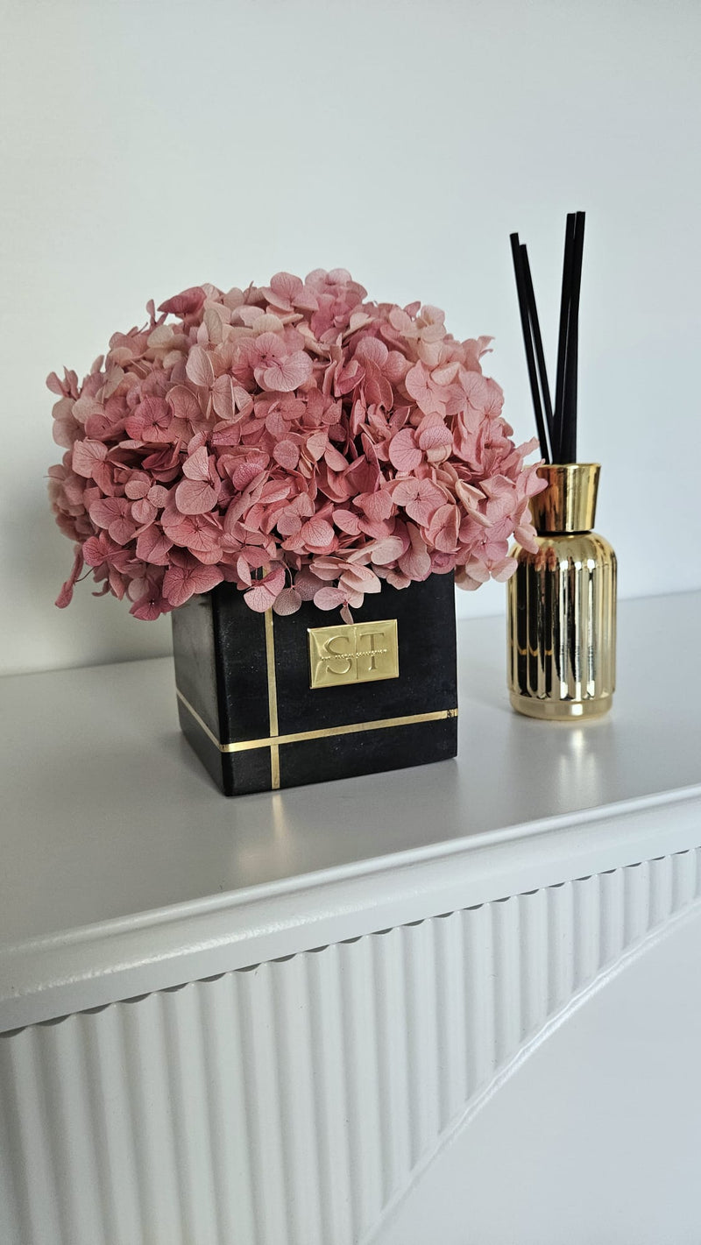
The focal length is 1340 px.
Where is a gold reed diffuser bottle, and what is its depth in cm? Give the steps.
Location: (564, 533)
Edge pixels: (564, 720), (568, 215)
Size in the image = sqrt((568 - 564)**2 + (720 - 215)**2) = 505 px
True size ~ 25.3 cm
Distance from the camera = focal length * true size / size in the image = 1340 * 25.3 / 505 = 67.1 cm
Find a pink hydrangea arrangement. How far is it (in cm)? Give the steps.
Location: (286, 452)
Edge pixels: (51, 467), (533, 449)
Size in the image = sqrt((533 - 51)**2 + (467 - 449)**2) = 482 px
True size ~ 20.0 cm
Distance from the camera = focal length * true size / size in the image = 1340 * 20.0 / 482 = 55.6 cm
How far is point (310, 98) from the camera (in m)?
0.88
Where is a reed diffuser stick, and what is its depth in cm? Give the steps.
Location: (528, 343)
Edge pixels: (513, 234), (546, 461)
Size in the image = sqrt((546 - 513)**2 + (461 - 234)**2) = 229 px
True size ~ 11.5 cm
Distance from the camera = focal length * true size / size in the image = 1340 * 11.5 / 229 = 67.3 cm
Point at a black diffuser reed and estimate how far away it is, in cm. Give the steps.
Location: (568, 349)
Edge pixels: (555, 461), (570, 212)
Size in the image = sqrt((570 - 555)**2 + (461 - 212)**2) = 249 px
True size ~ 12.4 cm
Distance from the camera = focal length * true size / size in the image = 1340 * 12.4 / 249 = 66.7 cm
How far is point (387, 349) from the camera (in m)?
0.56
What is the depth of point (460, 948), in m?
0.54
